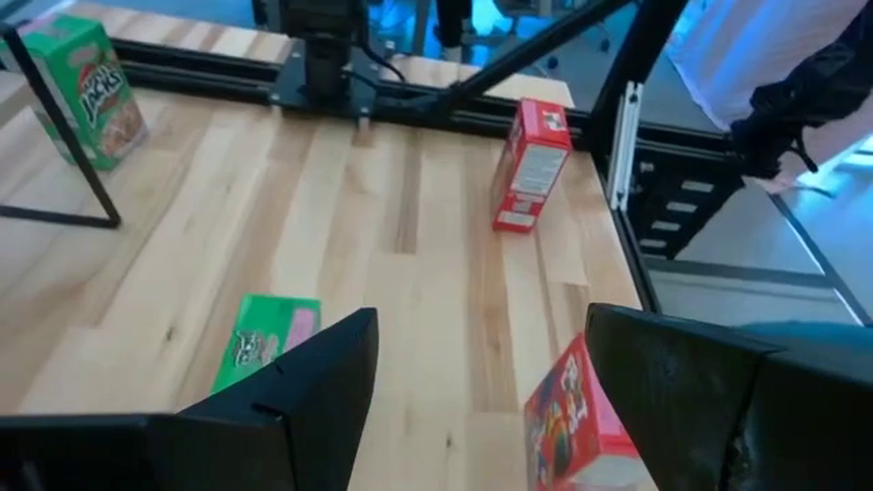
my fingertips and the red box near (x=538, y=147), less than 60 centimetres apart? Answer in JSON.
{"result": true}
